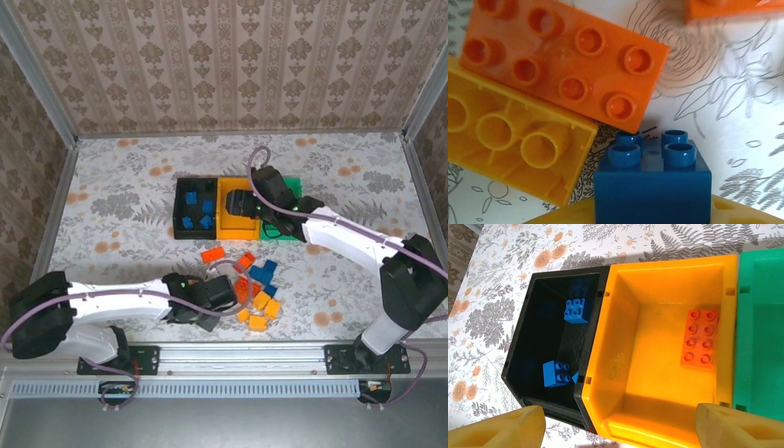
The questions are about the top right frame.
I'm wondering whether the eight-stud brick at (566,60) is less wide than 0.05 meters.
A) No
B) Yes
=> B)
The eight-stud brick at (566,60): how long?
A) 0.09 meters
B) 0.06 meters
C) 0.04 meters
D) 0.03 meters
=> B)
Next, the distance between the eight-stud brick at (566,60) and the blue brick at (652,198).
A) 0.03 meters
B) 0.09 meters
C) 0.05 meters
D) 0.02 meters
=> C)
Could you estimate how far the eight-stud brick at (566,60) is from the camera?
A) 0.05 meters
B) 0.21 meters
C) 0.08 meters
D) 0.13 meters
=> C)
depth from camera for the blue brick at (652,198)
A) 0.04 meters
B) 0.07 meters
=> B)
